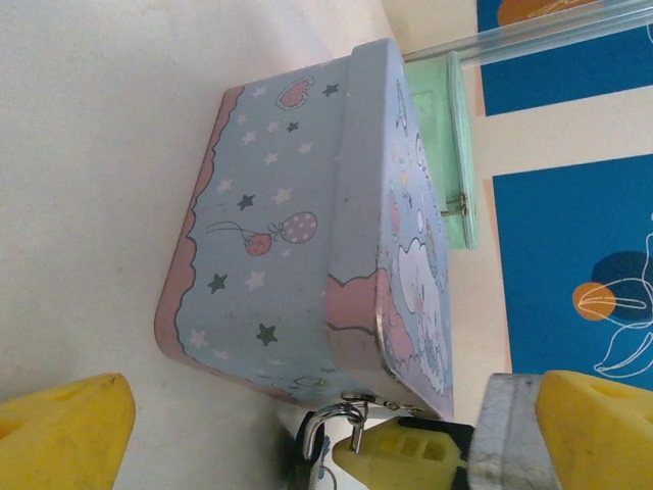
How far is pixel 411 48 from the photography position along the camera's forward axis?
2.369 feet

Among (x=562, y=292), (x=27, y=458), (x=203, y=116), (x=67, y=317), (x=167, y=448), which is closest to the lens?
(x=27, y=458)

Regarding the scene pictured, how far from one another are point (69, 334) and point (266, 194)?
68 mm

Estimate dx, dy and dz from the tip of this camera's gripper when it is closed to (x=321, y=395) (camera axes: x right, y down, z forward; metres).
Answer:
(-0.004, 0.030, 0.076)

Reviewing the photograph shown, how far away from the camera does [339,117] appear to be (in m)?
0.134

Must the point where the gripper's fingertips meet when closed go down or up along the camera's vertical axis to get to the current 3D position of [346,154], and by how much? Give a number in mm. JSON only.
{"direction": "up", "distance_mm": 63}

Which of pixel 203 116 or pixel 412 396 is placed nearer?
pixel 412 396

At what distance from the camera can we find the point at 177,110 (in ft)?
0.487

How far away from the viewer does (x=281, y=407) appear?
0.650 feet

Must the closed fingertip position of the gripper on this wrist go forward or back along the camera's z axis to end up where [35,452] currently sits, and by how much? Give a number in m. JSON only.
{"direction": "back", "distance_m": 0.028}

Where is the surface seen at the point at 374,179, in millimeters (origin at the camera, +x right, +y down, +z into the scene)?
(14, -19, 119)

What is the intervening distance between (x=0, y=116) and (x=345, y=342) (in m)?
0.098

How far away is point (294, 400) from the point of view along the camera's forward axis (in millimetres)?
196

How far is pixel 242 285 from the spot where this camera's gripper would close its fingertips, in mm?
43

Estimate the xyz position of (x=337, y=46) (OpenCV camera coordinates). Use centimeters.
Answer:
(0.8, -16.9, 34.4)

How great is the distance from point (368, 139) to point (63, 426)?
4.11 inches

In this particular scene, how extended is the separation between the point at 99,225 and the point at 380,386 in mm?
98

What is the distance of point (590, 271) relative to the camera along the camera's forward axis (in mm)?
655

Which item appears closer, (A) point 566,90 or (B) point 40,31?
(B) point 40,31

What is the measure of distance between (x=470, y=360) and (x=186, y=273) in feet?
2.240

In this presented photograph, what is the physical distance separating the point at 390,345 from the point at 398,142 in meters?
0.076

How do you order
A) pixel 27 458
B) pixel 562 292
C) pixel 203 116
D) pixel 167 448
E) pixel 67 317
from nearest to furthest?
pixel 27 458, pixel 67 317, pixel 167 448, pixel 203 116, pixel 562 292

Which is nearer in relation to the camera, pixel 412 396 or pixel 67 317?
pixel 67 317

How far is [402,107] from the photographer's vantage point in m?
0.161

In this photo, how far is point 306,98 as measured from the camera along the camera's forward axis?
0.474 ft

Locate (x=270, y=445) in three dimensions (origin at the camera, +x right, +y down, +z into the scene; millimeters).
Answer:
(-26, 95, 186)

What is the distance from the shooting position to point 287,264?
117 millimetres
